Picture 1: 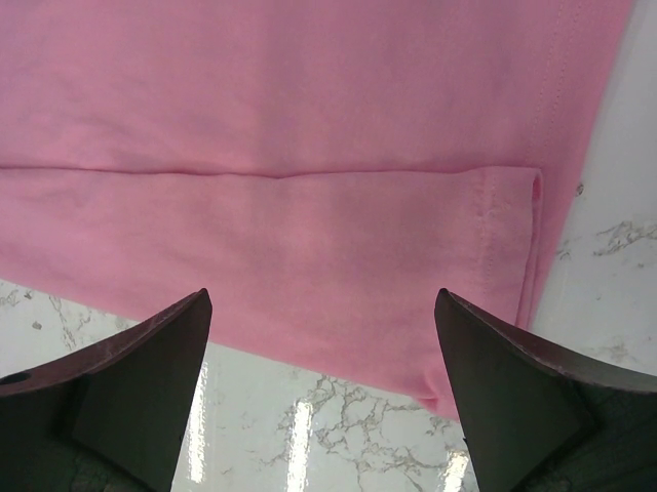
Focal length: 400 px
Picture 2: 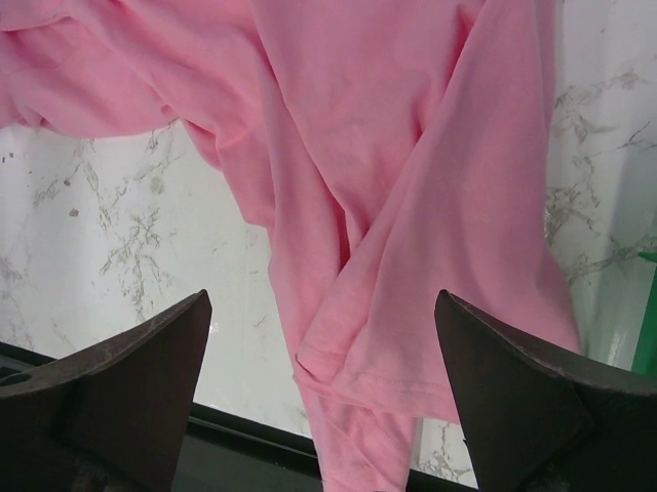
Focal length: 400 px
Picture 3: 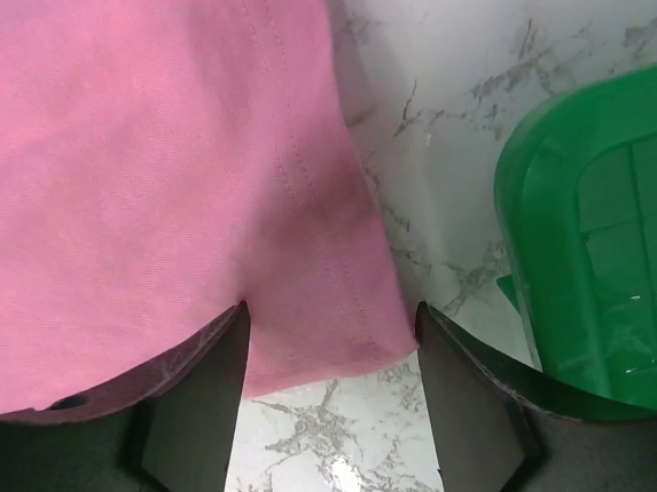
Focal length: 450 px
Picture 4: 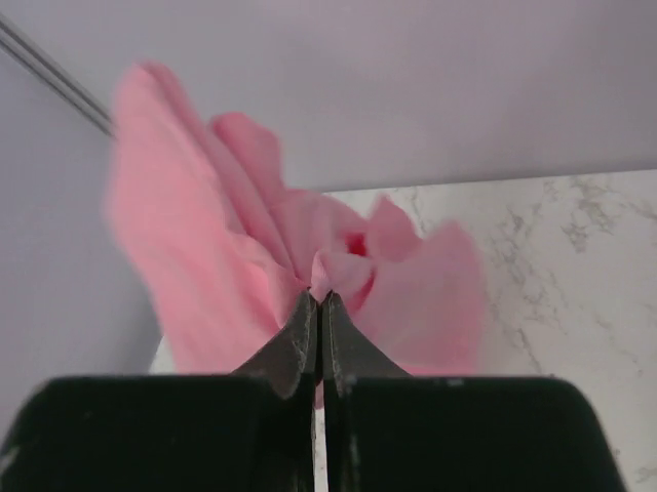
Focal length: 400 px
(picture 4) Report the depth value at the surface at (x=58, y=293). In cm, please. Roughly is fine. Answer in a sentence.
The surface at (x=58, y=293) sits about 69 centimetres away.
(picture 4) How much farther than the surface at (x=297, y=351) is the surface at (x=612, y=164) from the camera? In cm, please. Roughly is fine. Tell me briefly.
By about 51 centimetres.
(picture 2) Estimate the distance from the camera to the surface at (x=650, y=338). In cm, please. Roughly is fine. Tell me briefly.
20 centimetres or so.
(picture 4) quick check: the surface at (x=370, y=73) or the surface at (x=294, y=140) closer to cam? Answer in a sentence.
The surface at (x=370, y=73) is nearer.
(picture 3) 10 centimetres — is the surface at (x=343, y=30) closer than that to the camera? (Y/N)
N.
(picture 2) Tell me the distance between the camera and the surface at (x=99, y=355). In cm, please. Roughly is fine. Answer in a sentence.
That's 9 centimetres.
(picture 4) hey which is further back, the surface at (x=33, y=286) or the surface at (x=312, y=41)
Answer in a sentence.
The surface at (x=33, y=286), it's more distant.
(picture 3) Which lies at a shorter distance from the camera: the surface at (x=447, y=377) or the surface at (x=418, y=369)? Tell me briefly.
Going with the surface at (x=447, y=377).
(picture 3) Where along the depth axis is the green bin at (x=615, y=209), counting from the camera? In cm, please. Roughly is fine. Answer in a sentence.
That's 13 centimetres.
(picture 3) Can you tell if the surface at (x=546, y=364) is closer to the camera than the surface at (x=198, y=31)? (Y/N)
Y.
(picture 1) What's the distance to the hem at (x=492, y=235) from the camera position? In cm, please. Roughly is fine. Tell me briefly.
18 centimetres or so.
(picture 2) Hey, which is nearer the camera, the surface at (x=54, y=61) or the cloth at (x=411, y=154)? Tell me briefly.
The cloth at (x=411, y=154), by the look of it.
